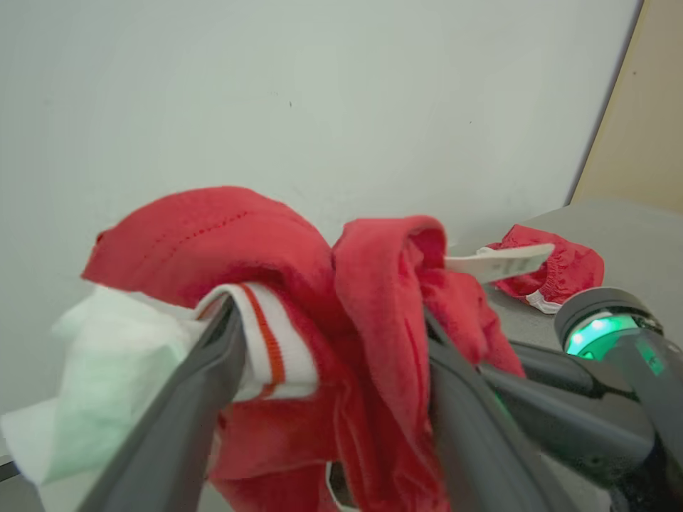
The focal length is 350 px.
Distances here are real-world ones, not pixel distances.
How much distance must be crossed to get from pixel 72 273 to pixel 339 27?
61.5 centimetres

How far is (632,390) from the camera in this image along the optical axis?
0.123 metres

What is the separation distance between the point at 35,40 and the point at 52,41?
18 mm

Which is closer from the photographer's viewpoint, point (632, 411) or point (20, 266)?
point (632, 411)

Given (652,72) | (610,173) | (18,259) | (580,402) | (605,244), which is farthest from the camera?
(610,173)

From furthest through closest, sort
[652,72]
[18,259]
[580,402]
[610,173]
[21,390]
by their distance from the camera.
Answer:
[610,173] > [652,72] > [21,390] > [18,259] > [580,402]

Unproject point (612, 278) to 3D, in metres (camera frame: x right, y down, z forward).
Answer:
(0.453, 0.038, 0.606)

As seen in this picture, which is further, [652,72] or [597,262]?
[652,72]

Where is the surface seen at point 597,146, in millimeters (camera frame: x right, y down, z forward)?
(1053, -452, 1507)

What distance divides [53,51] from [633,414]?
2.038 feet

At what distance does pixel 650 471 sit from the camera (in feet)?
0.349

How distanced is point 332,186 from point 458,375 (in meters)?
0.712

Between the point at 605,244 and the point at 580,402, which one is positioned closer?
the point at 580,402

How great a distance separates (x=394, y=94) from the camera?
0.773 metres

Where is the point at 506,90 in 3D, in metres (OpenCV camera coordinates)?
(0.458, -0.463, 1.020)

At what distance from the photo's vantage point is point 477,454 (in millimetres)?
63

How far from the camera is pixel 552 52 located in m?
1.090

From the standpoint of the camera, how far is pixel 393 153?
0.839 m

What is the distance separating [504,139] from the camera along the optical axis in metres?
1.113

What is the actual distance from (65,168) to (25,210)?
3.15 inches

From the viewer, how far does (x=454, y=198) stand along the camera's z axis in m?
1.069

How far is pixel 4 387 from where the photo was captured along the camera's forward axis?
49.9 centimetres

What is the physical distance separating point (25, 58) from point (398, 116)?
26.13 inches
